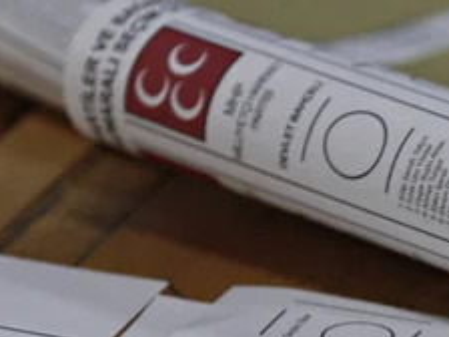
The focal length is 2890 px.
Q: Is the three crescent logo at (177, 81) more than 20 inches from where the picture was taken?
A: yes
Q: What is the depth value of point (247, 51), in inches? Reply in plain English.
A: The estimated depth of point (247, 51) from the camera is 32.3 inches.
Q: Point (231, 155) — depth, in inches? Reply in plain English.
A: The camera is separated from point (231, 155) by 32.1 inches.
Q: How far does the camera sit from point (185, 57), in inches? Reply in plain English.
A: The distance between the lens and point (185, 57) is 32.5 inches.
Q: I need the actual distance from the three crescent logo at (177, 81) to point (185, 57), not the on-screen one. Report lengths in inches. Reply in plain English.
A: The three crescent logo at (177, 81) and point (185, 57) are 0.3 inches apart.
